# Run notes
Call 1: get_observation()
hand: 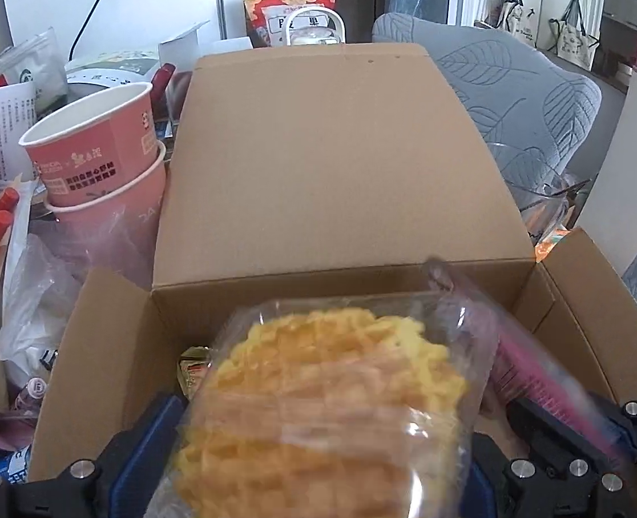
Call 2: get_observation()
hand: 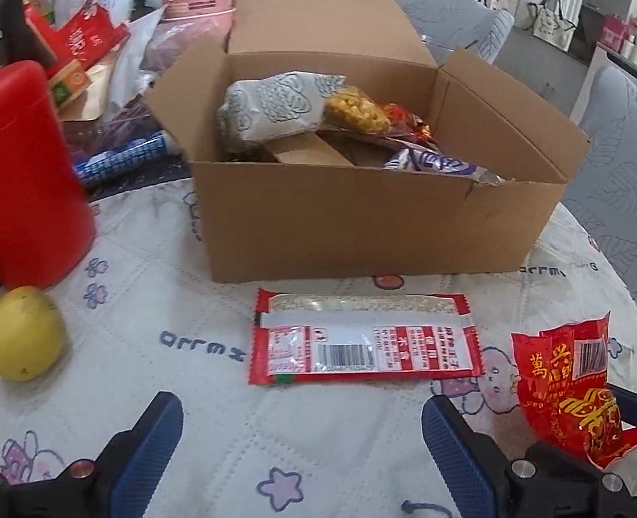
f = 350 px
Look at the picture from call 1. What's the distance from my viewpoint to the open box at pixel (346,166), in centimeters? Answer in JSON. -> {"estimate_cm": 21.5}
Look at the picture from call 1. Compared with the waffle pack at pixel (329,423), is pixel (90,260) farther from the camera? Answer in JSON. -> {"estimate": true}
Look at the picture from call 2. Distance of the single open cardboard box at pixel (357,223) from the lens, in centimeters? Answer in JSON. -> {"estimate_cm": 18.6}
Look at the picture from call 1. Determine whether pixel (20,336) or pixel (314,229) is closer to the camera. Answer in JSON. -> {"estimate": "pixel (20,336)"}
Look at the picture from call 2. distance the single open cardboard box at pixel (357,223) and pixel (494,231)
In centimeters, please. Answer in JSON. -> {"estimate_cm": 9.4}
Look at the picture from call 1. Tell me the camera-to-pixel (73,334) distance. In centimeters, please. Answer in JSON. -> {"estimate_cm": 11.5}
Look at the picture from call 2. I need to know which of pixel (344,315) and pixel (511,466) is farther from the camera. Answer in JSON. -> {"estimate": "pixel (344,315)"}
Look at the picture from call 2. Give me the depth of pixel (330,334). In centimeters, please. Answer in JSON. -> {"estimate_cm": 18.9}
